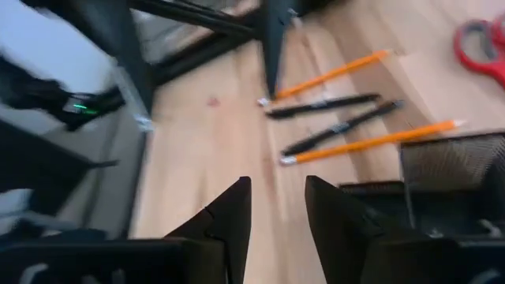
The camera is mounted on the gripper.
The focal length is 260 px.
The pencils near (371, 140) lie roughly 19.5 centimetres from the fingertips.
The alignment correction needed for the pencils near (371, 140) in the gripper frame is 10.9 centimetres to the right and 3.7 centimetres down.
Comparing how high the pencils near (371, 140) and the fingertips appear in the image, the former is higher.
